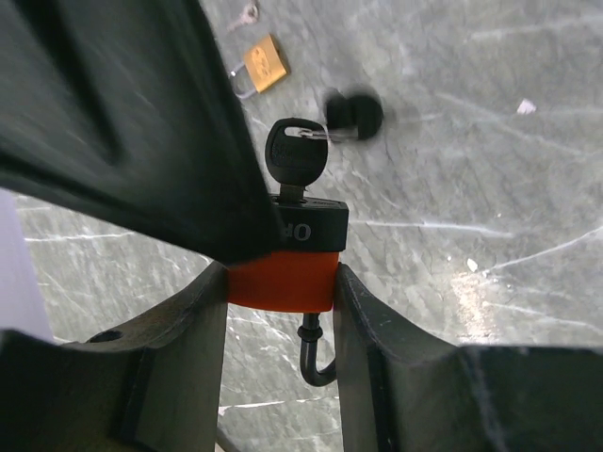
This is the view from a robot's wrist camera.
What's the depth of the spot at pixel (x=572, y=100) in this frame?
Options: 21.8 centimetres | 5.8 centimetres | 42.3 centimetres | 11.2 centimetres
21.8 centimetres
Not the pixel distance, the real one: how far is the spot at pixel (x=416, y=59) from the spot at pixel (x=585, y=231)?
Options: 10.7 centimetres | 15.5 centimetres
15.5 centimetres
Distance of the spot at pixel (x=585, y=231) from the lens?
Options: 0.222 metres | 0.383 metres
0.222 metres
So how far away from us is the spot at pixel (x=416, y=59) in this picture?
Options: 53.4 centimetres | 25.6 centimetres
25.6 centimetres
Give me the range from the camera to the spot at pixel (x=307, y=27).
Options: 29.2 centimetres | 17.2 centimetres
29.2 centimetres
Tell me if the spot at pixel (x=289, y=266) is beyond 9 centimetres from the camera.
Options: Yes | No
Yes
